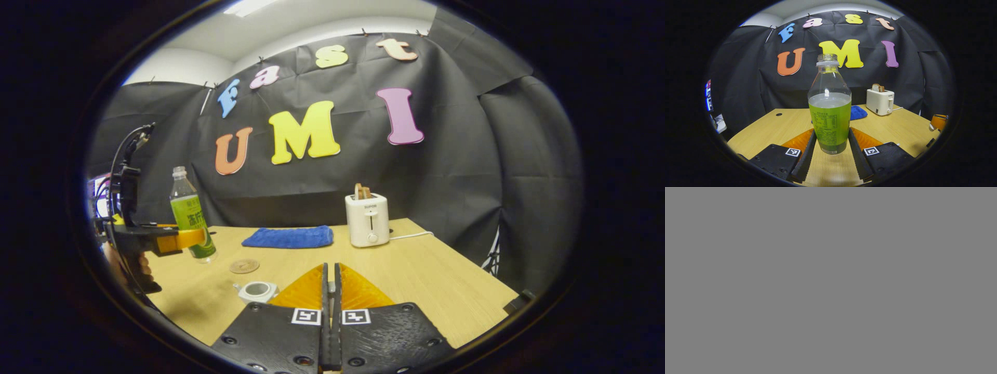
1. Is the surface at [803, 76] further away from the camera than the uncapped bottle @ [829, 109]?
Yes.
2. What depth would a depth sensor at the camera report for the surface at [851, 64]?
587 mm.
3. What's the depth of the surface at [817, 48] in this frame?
584 mm.
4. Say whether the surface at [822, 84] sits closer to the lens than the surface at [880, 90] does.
Yes.
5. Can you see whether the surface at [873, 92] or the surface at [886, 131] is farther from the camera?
The surface at [873, 92].
